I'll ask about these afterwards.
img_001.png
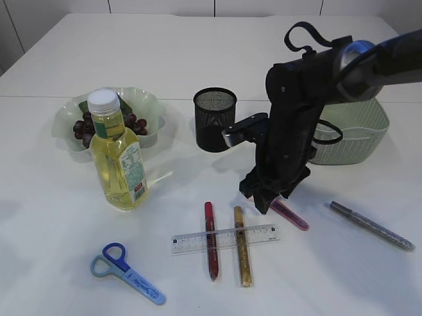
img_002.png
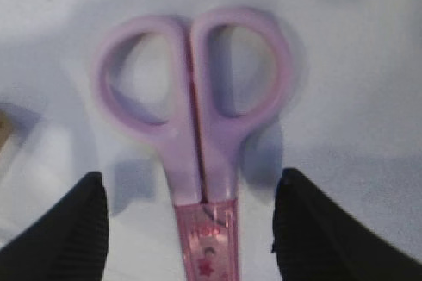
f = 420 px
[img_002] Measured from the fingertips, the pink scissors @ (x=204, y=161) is 8mm away.
